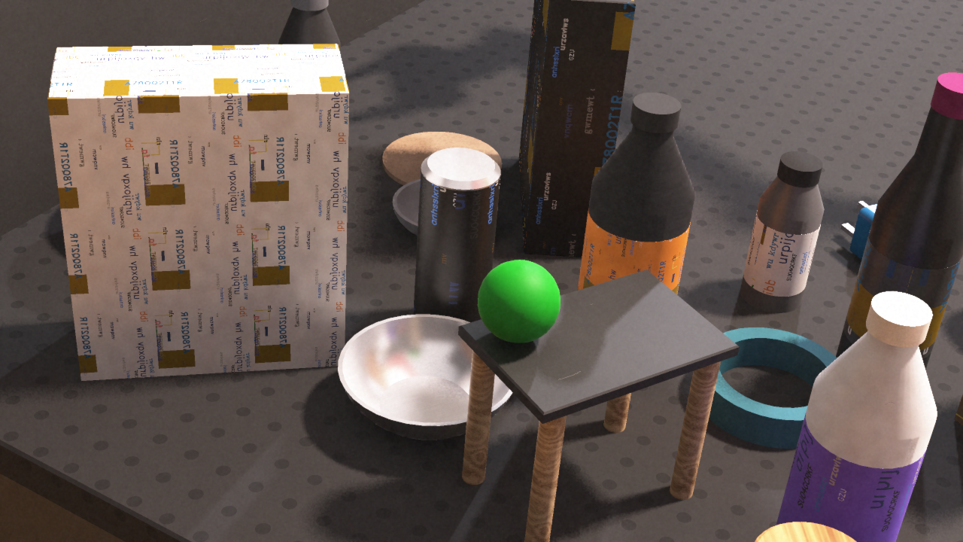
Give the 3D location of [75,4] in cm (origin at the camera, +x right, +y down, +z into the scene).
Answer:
(-30.4, -19.9, 100.5)

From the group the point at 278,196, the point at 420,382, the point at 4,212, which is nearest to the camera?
the point at 278,196

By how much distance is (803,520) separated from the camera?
0.731 m

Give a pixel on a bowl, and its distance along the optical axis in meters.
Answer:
(413, 376), 0.906 meters

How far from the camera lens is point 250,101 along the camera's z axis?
0.793 metres

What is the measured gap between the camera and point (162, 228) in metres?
0.830

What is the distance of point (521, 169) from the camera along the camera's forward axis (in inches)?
44.50

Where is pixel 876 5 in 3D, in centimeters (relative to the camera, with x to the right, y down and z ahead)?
(45.1, -30.3, 153.8)

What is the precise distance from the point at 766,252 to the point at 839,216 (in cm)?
17.9

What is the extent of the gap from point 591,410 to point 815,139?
47.5 cm

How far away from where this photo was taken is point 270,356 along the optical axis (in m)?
0.900

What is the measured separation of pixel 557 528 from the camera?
0.802 metres

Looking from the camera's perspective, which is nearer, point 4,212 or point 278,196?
point 278,196

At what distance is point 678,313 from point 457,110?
503 millimetres

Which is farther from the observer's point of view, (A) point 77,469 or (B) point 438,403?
(B) point 438,403

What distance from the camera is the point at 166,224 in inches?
32.64

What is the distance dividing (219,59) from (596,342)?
29.0cm

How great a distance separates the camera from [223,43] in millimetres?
1177
